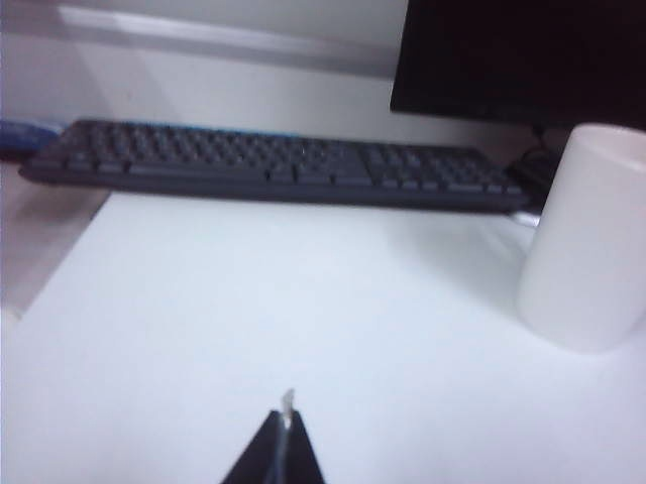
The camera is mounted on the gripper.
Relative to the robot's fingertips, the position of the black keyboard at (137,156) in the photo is higher.
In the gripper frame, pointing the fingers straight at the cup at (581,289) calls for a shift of 15.9 centimeters right and 8.1 centimeters down.
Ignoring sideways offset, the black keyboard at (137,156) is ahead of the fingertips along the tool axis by 28.5 centimeters.
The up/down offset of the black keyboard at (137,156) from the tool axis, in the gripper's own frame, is 3.7 centimeters down.
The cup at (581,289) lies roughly 24.4 centimeters from the fingertips.
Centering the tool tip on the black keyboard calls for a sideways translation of 14.7 centimeters left.
